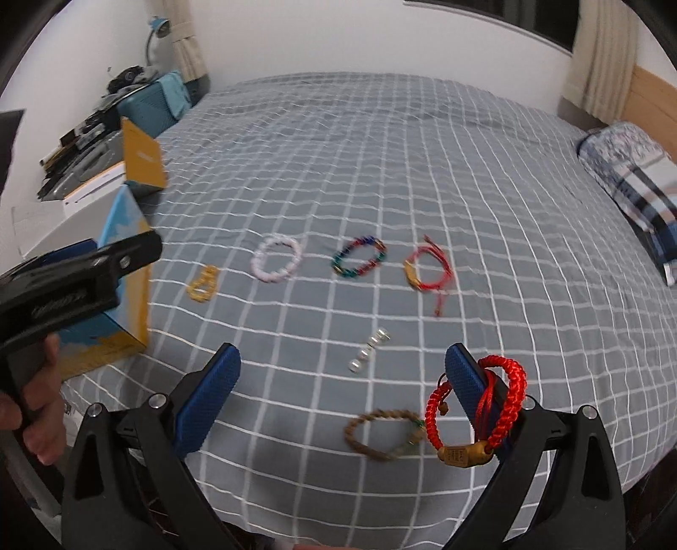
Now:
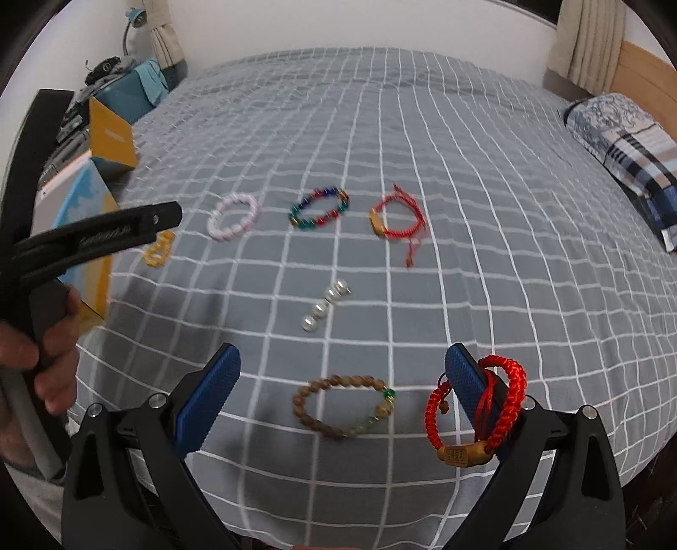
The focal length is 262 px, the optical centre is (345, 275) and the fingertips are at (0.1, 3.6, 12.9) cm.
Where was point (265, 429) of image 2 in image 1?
[320, 453]
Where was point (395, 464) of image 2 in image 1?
[424, 479]
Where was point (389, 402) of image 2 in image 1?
[421, 430]
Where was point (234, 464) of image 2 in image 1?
[290, 483]
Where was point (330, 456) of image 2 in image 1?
[374, 473]
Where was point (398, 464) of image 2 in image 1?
[426, 478]
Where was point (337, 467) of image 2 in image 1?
[379, 482]
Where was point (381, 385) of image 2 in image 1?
[415, 417]
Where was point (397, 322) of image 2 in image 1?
[428, 365]
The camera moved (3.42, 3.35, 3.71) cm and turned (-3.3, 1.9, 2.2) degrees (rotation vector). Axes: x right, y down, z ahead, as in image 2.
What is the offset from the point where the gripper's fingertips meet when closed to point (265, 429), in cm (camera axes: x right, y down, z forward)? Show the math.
In image 1: (320, 453)
Lens distortion: too large to triangulate
Depth by eye: about 15.5 cm
Right of the camera: about -5.7 cm
Down from the camera: about 10.9 cm
Offset = (right, down, depth) - fingertips = (-5.7, 10.9, 15.5) - (0.1, 3.6, 12.9) = (-5.8, 7.3, 2.6) cm
Would the fingertips close on that exact spot? no
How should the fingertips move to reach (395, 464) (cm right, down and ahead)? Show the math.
In image 1: (424, 479)
Lens distortion: too large to triangulate
Depth by eye: about 13.8 cm
Right of the camera: about 3.3 cm
Down from the camera: about 12.6 cm
Offset = (right, down, depth) - fingertips = (3.3, 12.6, 13.8) - (0.1, 3.6, 12.9) = (3.2, 9.0, 0.9) cm
Would the fingertips close on that exact spot? no
